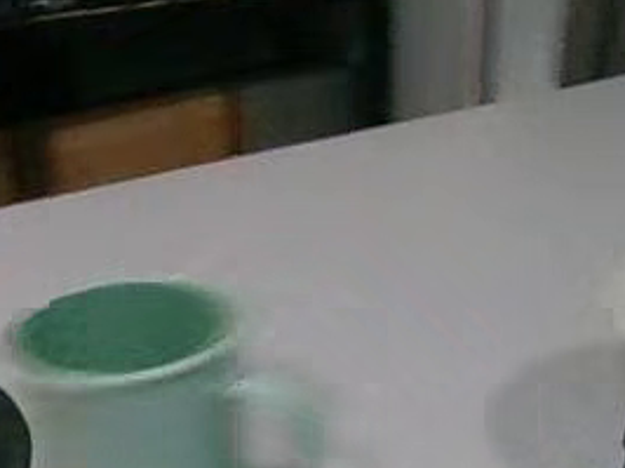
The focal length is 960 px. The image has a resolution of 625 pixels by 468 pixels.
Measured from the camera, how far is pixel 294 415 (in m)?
0.286

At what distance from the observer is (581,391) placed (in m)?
0.400

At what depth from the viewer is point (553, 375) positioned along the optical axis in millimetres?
414

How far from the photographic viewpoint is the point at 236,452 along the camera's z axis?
12.05 inches

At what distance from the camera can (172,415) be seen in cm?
28.2

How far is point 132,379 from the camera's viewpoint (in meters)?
0.275
